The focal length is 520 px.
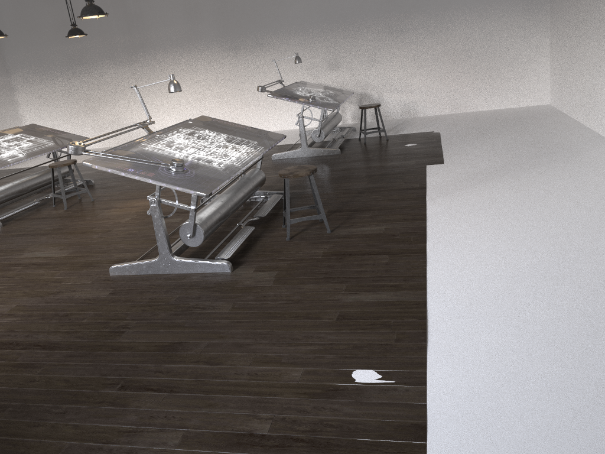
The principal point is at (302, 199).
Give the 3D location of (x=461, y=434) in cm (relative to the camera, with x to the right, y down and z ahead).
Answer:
(59, 88, 195)

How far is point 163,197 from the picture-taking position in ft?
20.0

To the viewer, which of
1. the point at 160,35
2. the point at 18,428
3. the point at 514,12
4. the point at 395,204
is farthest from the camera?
the point at 160,35

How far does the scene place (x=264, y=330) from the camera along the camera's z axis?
2.87 metres

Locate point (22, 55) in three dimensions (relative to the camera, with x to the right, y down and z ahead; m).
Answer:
(-5.71, -2.94, 10.67)

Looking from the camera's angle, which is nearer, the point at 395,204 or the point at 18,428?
the point at 18,428

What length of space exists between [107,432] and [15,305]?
184 cm

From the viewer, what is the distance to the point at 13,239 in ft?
17.1

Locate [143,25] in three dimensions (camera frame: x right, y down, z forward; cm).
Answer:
(-300, -330, 991)

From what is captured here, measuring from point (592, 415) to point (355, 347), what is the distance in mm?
1044

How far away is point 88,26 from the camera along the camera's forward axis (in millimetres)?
10159

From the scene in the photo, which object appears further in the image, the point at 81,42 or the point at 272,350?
the point at 81,42

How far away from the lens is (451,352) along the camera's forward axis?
2.45 m

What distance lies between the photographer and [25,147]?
648 centimetres

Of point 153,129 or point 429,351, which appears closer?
point 429,351

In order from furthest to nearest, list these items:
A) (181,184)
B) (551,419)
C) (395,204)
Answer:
(395,204), (181,184), (551,419)

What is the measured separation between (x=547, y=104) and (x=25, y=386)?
863cm

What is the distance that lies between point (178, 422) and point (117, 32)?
9382mm

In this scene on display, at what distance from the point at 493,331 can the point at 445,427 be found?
2.38 feet

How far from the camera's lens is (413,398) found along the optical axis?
2179 millimetres

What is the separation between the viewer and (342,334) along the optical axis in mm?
2730

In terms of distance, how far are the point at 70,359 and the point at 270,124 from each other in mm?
7493

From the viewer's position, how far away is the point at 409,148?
690 cm
